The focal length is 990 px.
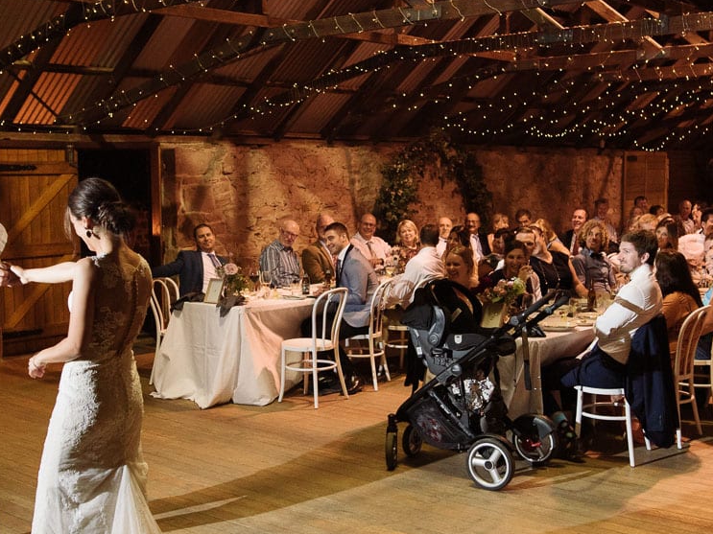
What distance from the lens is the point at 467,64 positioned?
1379 centimetres

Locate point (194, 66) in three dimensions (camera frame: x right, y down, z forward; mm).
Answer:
(-1527, -1886, 9401)

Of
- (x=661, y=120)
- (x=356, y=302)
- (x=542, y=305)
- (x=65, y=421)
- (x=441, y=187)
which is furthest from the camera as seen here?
(x=661, y=120)

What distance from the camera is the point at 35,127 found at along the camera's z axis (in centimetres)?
1006

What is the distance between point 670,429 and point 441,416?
1.41 metres

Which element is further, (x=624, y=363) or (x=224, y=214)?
(x=224, y=214)

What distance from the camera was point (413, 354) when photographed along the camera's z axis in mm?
5934

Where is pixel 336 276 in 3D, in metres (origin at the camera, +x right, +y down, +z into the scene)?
(-0.17, 0.09, 8.52)

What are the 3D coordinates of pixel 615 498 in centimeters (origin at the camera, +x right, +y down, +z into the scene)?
(138, 123, 522)

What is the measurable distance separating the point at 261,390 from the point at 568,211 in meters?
12.2

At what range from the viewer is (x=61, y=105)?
10155 mm

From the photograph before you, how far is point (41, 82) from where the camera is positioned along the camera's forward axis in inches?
385

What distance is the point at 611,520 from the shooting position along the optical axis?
4.87m

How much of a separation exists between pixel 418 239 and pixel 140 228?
3.37 metres

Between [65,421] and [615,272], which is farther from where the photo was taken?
[615,272]

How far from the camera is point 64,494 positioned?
10.7ft

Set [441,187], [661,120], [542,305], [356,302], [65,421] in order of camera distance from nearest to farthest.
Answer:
[65,421] < [542,305] < [356,302] < [441,187] < [661,120]

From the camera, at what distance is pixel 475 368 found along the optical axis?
5.53 meters

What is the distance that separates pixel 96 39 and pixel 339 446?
5.32 metres

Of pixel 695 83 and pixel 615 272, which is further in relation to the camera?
pixel 695 83

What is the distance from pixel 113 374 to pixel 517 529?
2.31 m

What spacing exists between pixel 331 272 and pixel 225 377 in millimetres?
1624

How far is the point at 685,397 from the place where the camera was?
22.0 ft
